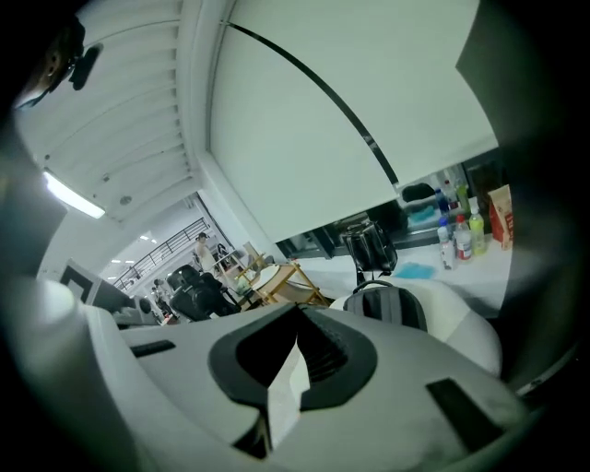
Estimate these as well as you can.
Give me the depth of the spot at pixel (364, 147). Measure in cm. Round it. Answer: approximately 53 cm
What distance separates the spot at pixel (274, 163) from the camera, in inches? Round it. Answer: approximately 39 in
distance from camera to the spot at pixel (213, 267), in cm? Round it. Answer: approximately 272 cm
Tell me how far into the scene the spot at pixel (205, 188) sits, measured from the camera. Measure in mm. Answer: approximately 2365 mm
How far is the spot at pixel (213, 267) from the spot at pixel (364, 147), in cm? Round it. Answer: approximately 325 cm
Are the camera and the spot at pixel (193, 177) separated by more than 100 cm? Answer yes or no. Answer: yes
